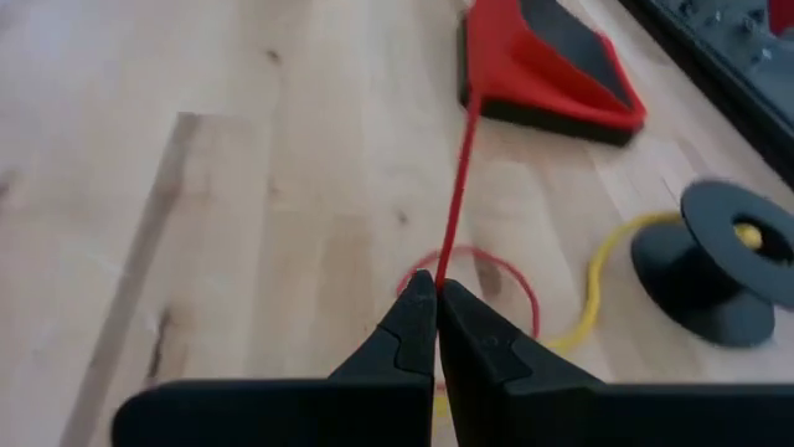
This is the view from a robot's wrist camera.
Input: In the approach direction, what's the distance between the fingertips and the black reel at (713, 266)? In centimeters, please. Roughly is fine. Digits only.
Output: 4
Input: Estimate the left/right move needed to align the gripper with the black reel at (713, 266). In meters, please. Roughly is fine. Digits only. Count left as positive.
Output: -0.11
